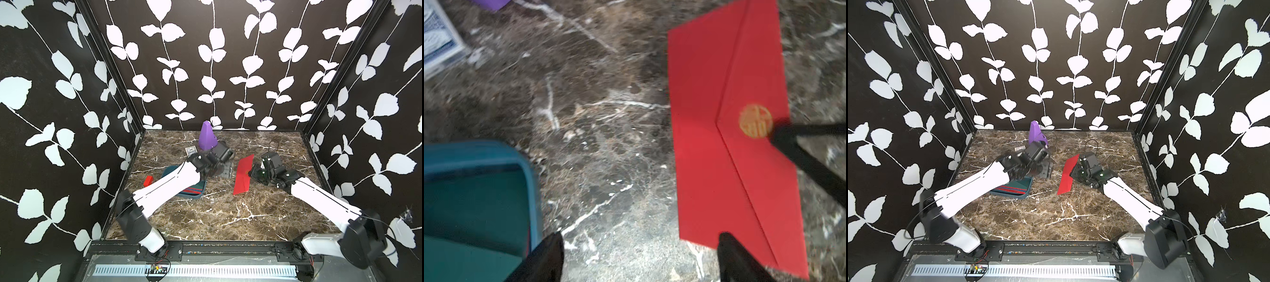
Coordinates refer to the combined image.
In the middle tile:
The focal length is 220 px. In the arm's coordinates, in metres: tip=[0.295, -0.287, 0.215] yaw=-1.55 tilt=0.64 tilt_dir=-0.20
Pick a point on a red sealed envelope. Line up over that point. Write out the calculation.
Red sealed envelope: at (709, 132)
Where the gripper would land: (611, 184)
Error right in the picture ≈ 0.089 m
Error up in the picture ≈ 0.055 m
Picture right, in the arm's axes = (cos(yaw), sin(yaw)) = (cos(-1.55), sin(-1.55)) = (0.021, -1.000)
Picture up, in the arm's axes = (-sin(yaw), cos(yaw)) = (1.000, 0.021)
Move = error right × picture right + error up × picture up = 0.089 × (0.021, -1.000) + 0.055 × (1.000, 0.021) = (0.057, -0.088) m
Goal = tip + move = (0.295, -0.287) + (0.057, -0.088) = (0.352, -0.375) m
Distance to move = √(0.057² + (-0.088)²) = 0.105 m
Already lined up (within 0.02 m)? 0.105 ≥ 0.02, so no
